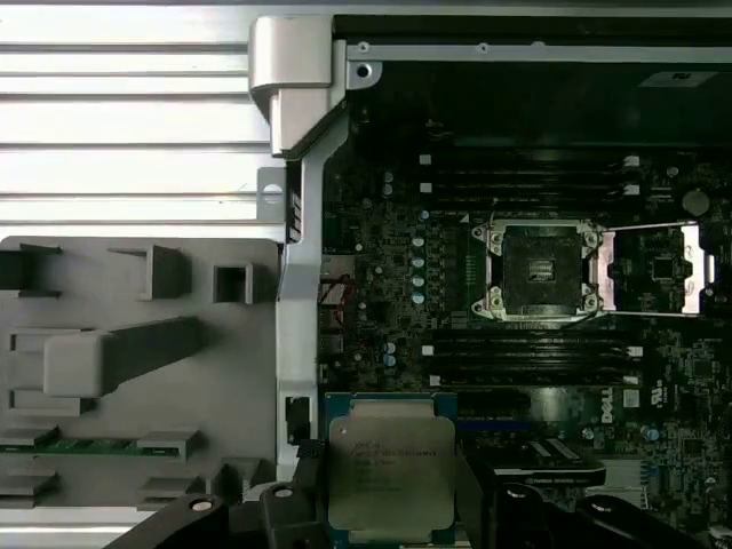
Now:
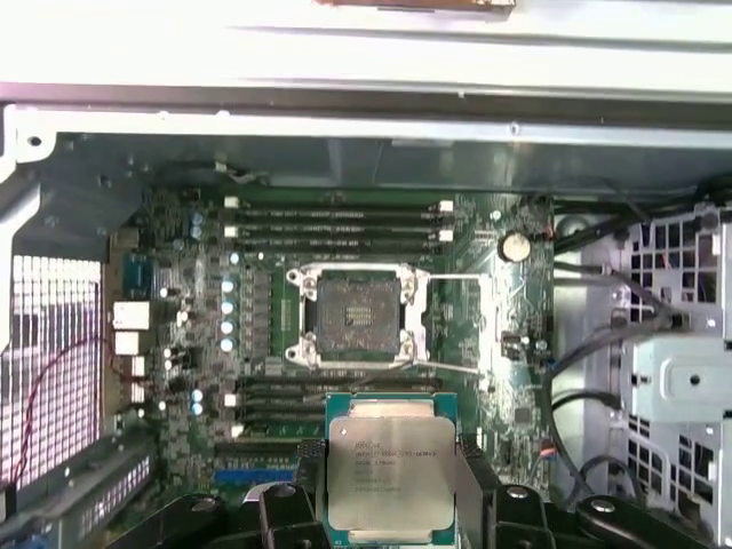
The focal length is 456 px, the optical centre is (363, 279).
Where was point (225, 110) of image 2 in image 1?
[540, 40]
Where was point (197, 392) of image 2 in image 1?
[390, 345]
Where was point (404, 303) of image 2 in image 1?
[586, 258]
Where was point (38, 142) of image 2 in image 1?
[365, 72]
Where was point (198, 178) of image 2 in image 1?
[396, 136]
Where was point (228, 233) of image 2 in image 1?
[423, 189]
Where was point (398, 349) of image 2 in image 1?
[582, 302]
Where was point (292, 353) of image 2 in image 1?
[478, 307]
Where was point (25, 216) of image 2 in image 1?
[335, 145]
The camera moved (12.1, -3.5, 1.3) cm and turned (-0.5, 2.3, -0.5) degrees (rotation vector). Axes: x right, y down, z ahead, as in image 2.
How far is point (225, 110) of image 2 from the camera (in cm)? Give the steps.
Match in image 1: (540, 40)
Lens distortion: small
Corrected for the turn = (540, 40) rotated by (0.5, -2.3, 0.5) degrees = (522, 40)
Disparity in x = 522 - 225 = 297 px
Pixels from centre = 522 - 363 = 159 px
Depth = (focal length × move right - pixels from centre × move ahead) / disparity = (456 × 12.1 - 159 × 1.3) / 297 = (5517.6 - 206.7) / 297 = 5310.9 / 297 = 17.9 cm
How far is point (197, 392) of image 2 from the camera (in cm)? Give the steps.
Match in image 1: (390, 345)
Lens distortion: small
Corrected for the turn = (390, 345) rotated by (0.5, -2.3, 0.5) degrees = (371, 341)
Disparity in x = 371 - 197 = 174 px
Pixels from centre = 371 - 363 = 8 px
Depth = (focal length × move right - pixels from centre × move ahead) / disparity = (456 × 12.1 - 8 × 1.3) / 174 = (5517.6 - 10.4) / 174 = 5507.2 / 174 = 31.7 cm
